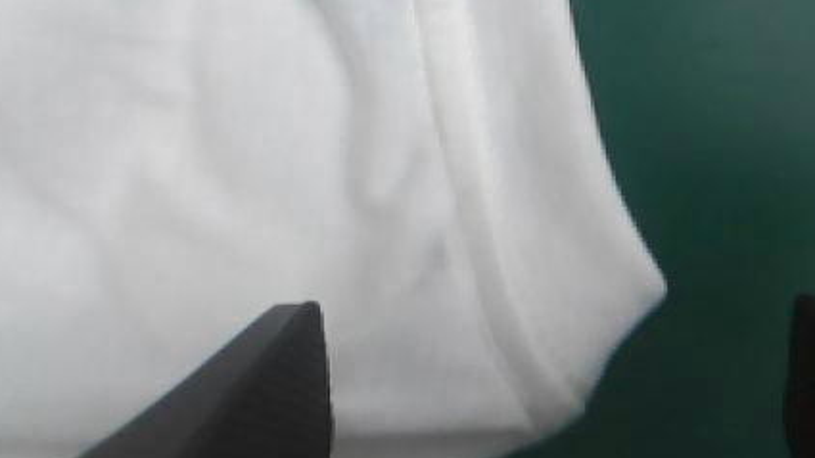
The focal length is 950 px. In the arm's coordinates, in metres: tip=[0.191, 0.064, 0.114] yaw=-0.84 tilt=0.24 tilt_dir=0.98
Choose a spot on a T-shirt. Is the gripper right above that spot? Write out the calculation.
T-shirt: pixel (252, 48)
Going straight down, the gripper lands at: (557, 286)
Offset right in the picture ≈ -0.048 m
Offset up in the picture ≈ 0.038 m
Picture right, in the arm's axes = (cos(yaw), sin(yaw)) = (cos(-0.84), sin(-0.84)) = (0.667, -0.745)
Picture up, in the arm's axes = (-sin(yaw), cos(yaw)) = (0.745, 0.667)
Move = offset right × picture right + offset up × picture up = -0.048 × (0.667, -0.745) + 0.038 × (0.745, 0.667) = (-0.004, 0.061) m
Goal = tip + move = (0.191, 0.064) + (-0.004, 0.061) = (0.187, 0.125) m
Length of the move = √((-0.004)² + 0.061²) = 0.061 m
Lined up (within 0.02 m)? 0.061 ≥ 0.02, so no
